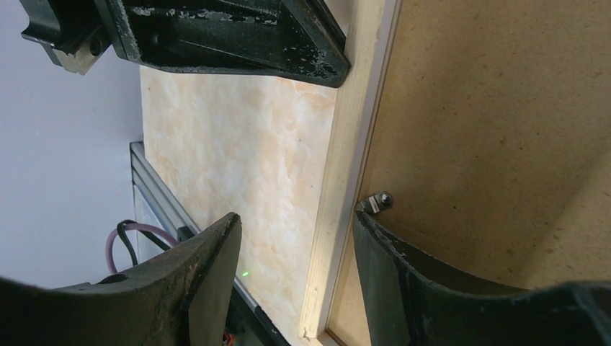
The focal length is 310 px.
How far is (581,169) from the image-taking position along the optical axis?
86 mm

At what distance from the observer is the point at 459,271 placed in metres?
0.082

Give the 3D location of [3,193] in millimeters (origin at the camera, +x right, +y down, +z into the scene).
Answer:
(-405, 25, 413)

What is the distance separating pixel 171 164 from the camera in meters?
0.370

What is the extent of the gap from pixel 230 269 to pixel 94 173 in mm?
462

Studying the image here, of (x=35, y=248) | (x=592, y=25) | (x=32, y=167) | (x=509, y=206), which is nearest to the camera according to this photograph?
(x=592, y=25)

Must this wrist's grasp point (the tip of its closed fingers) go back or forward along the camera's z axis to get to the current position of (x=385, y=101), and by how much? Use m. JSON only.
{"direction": "back", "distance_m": 0.019}

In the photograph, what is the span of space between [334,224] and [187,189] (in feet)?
0.799

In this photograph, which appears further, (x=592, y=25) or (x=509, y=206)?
(x=509, y=206)

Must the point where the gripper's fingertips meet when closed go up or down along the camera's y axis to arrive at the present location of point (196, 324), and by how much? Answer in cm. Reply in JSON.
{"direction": "down", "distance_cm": 2.1}

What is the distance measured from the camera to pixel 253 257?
26.3 centimetres

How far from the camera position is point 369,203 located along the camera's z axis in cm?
14.4

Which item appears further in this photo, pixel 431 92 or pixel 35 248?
pixel 35 248

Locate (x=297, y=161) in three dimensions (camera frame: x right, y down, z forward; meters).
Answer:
(-0.005, -0.009, 0.196)

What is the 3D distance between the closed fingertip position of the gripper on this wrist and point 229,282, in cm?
4.3

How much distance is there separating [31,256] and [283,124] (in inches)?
20.14

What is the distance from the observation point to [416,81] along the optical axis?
0.118m

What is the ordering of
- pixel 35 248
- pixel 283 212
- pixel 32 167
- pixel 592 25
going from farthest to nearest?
pixel 35 248 > pixel 32 167 > pixel 283 212 > pixel 592 25

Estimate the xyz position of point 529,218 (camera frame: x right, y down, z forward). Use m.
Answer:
(0.071, 0.014, 0.098)

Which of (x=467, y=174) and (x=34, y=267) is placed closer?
(x=467, y=174)

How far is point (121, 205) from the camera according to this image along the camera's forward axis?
1.740 feet

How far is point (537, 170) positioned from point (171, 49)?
13.6cm

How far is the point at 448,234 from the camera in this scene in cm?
12.0

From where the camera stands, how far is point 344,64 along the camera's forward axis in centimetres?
12.4

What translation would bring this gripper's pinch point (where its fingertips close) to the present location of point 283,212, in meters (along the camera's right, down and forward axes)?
(-0.012, 0.005, 0.069)

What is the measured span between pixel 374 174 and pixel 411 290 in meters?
0.072
